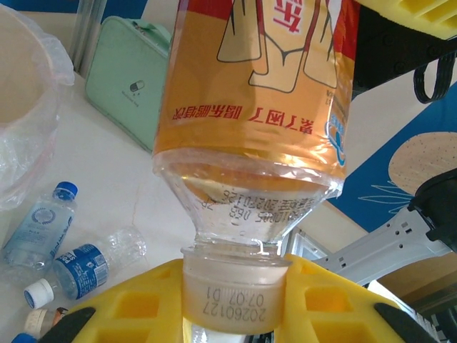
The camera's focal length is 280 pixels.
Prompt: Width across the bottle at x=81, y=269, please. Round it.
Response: I'd say 6 centimeters.

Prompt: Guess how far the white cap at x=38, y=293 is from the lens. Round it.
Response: Its depth is about 34 centimeters.

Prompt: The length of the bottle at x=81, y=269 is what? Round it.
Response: Roughly 20 centimeters at its longest.

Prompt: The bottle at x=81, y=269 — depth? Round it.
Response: 37 centimeters or so.

